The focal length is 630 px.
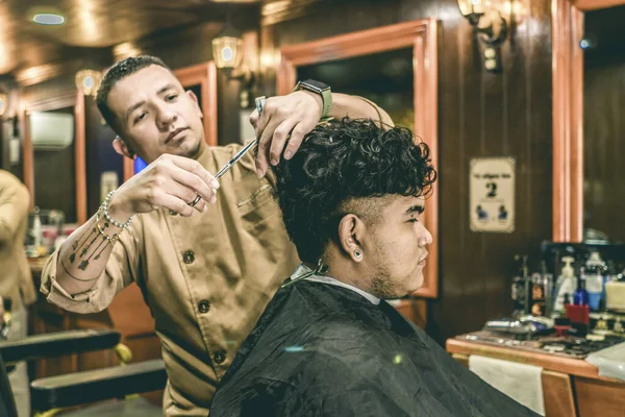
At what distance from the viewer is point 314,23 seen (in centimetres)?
444

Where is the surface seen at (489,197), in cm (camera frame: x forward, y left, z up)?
(352, -99, 6)

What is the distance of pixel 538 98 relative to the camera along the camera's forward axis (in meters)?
3.27

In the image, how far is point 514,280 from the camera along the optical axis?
3.11 metres

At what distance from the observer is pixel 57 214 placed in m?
6.48

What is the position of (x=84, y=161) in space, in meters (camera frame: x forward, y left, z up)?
(6.79, 2.47, 0.51)

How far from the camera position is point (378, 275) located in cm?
143

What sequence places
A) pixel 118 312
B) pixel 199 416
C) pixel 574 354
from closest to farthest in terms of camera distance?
pixel 199 416 → pixel 574 354 → pixel 118 312

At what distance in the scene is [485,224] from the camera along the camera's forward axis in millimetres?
3547

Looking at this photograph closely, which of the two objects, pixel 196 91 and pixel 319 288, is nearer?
pixel 319 288

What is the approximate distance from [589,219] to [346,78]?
1.90 meters

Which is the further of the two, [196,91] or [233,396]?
[196,91]

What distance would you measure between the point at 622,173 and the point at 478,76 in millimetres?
1128

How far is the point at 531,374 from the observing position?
2350 mm

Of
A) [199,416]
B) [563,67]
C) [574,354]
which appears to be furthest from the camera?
[563,67]

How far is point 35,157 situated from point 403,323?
7175 millimetres

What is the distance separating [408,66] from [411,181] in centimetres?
270

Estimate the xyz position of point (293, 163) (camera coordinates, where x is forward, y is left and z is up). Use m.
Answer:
(1.44, 0.04, 0.10)

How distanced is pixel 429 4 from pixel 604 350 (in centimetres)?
231

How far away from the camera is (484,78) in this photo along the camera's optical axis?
11.6 ft

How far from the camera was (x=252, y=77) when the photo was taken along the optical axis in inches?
194

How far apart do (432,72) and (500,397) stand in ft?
8.07
